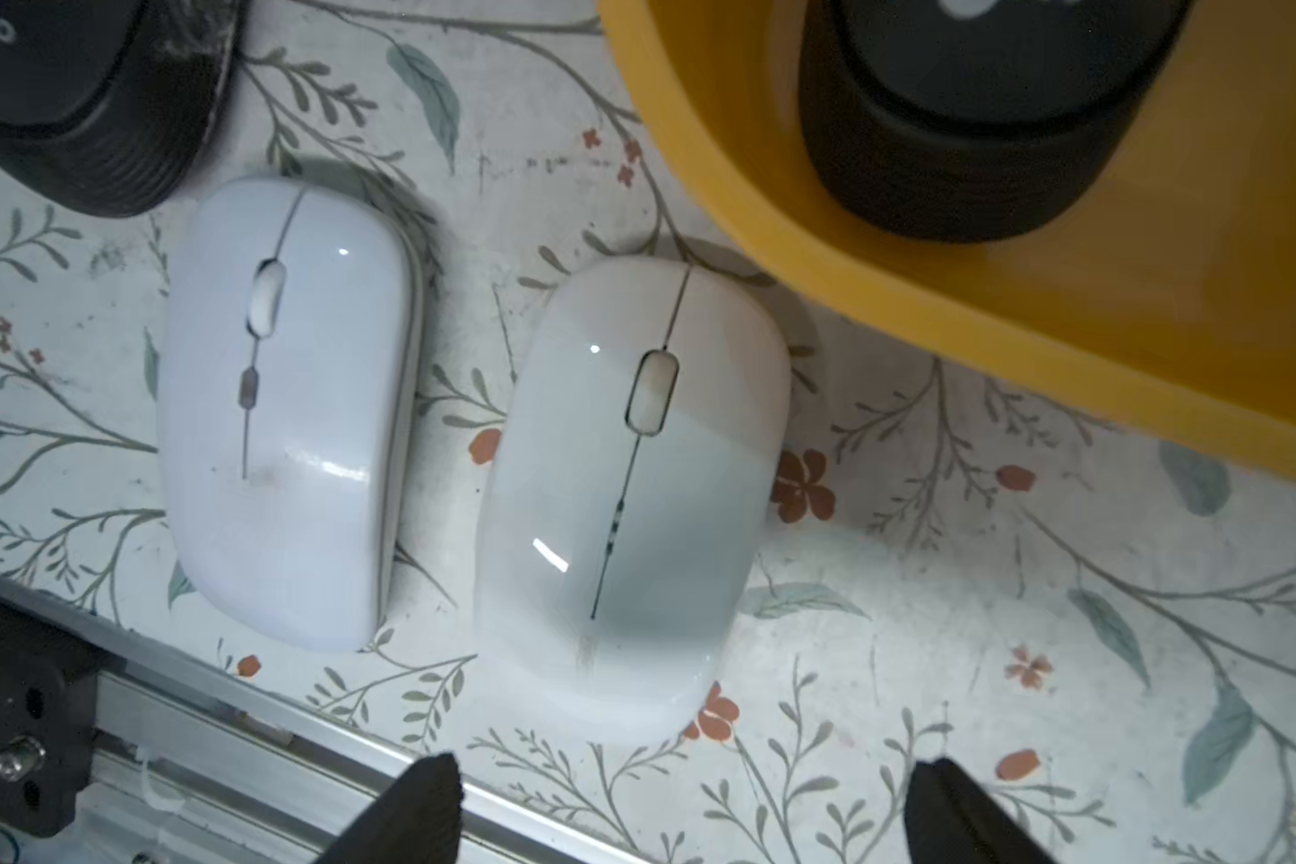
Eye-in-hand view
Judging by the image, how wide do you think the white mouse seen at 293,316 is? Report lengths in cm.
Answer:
5.7 cm
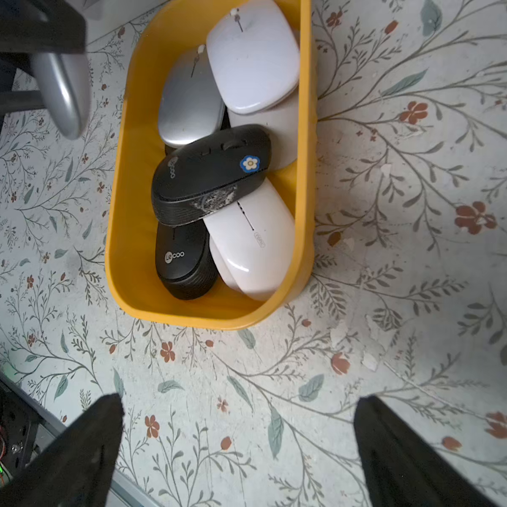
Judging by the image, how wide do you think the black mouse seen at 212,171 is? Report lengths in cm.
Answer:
4.8 cm
